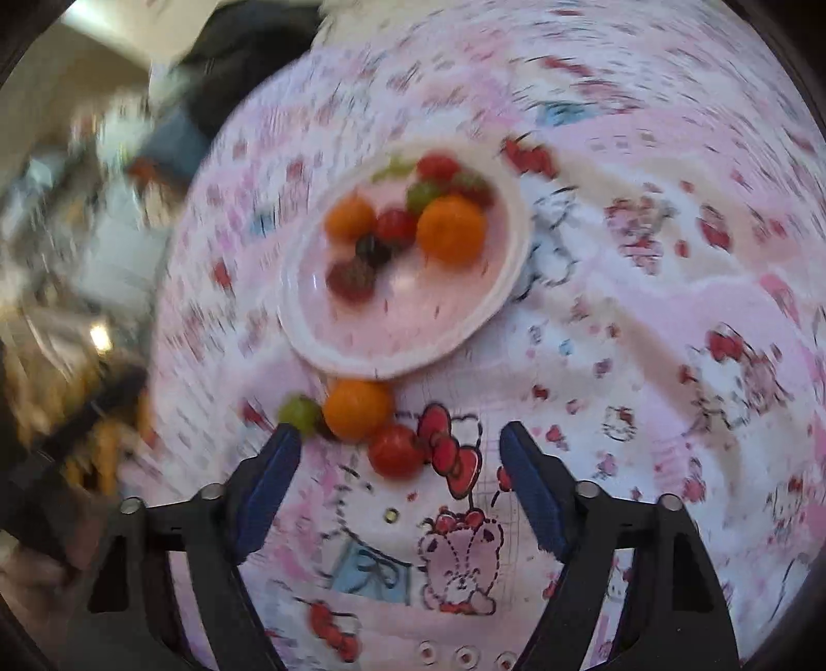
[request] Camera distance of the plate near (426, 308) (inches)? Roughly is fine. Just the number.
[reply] 8
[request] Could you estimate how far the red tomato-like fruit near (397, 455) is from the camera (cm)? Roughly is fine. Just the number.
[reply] 17
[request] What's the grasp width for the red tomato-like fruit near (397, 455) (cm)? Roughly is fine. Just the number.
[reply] 3
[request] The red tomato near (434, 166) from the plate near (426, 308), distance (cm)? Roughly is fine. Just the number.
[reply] 11
